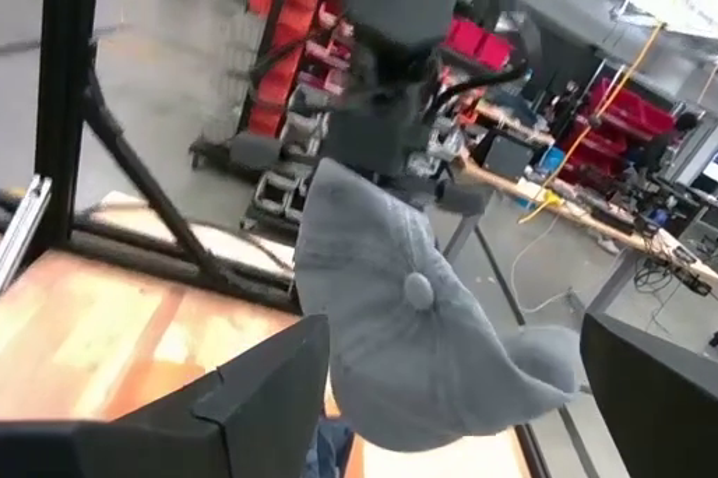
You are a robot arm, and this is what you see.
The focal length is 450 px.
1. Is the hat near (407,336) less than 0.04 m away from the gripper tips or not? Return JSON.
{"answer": false}
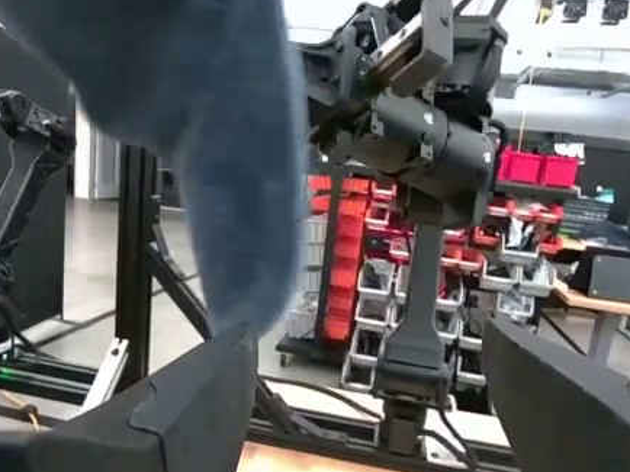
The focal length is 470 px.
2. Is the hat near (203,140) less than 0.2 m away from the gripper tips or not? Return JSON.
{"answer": true}
